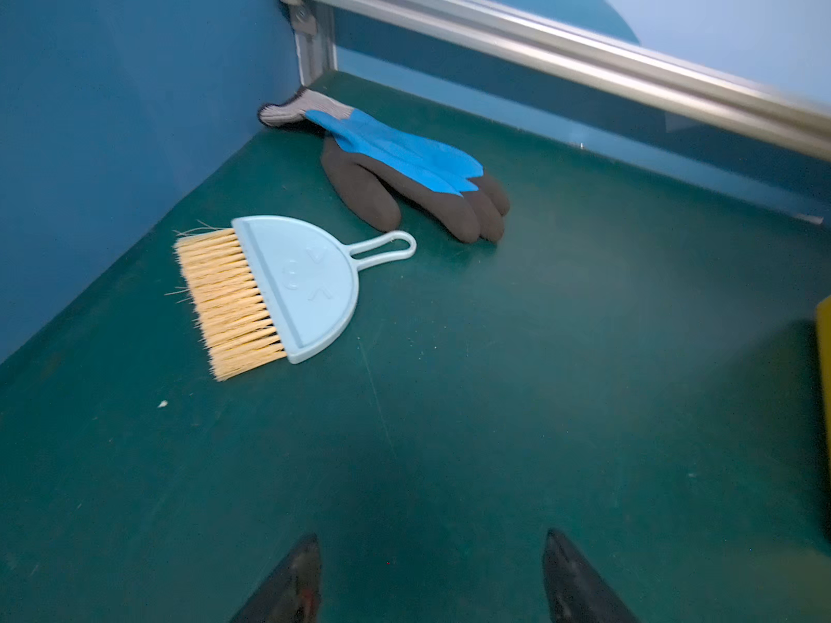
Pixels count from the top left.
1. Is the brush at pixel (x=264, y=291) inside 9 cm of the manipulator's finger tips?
no
